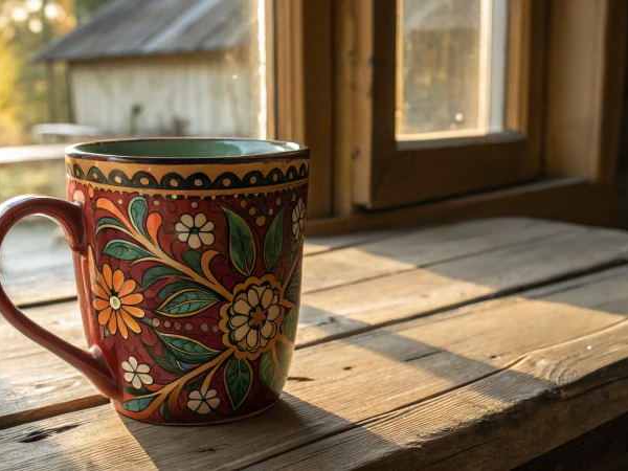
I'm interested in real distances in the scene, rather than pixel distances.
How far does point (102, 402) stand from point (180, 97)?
3.28 metres

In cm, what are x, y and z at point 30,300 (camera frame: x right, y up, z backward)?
(-26, -6, -66)

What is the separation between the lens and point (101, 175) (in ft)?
1.23

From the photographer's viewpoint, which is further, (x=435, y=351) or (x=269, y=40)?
(x=269, y=40)

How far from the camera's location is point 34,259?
4.19m

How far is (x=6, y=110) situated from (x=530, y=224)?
445 centimetres

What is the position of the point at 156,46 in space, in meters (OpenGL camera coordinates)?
(-0.90, 1.08, -4.08)

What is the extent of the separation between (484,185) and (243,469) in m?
0.86

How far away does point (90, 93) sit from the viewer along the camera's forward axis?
4.90 metres

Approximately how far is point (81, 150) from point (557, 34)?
105 cm

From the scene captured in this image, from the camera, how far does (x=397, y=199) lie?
997mm

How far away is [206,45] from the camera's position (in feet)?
8.42

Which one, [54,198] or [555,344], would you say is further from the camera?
[555,344]

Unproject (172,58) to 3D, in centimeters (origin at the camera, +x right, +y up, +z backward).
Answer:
(-76, 95, -382)

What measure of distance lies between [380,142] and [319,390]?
0.55 metres

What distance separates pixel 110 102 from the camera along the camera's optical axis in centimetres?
468

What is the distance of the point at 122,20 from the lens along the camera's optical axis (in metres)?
4.80

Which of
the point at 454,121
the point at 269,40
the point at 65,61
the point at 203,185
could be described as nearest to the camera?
the point at 203,185

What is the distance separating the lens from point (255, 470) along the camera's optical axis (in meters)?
0.37

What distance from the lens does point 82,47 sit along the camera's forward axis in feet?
15.9

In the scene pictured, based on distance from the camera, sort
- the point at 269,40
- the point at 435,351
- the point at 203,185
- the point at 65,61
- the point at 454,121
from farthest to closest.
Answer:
the point at 65,61, the point at 454,121, the point at 269,40, the point at 435,351, the point at 203,185

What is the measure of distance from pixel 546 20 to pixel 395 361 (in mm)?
934
